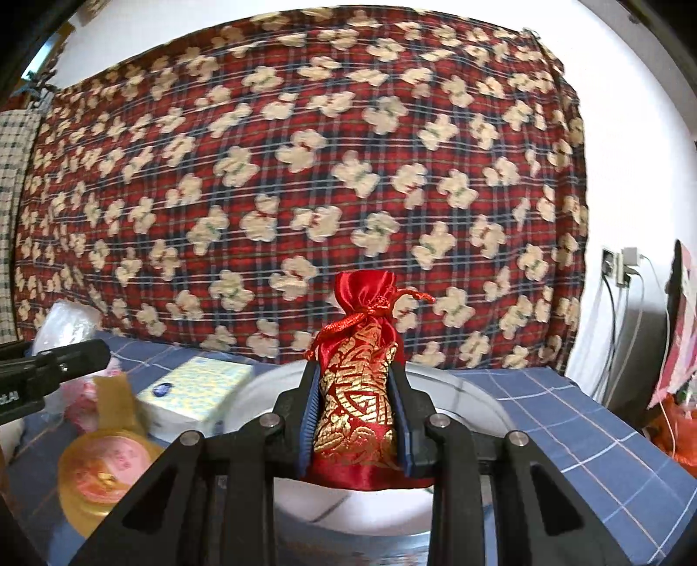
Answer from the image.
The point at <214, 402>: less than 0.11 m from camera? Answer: Nope
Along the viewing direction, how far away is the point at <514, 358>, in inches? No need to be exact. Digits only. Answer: 19
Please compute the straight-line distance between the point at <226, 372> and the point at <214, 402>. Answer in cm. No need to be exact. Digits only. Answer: 6
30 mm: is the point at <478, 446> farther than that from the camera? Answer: Yep
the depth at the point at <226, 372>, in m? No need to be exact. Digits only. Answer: 0.28
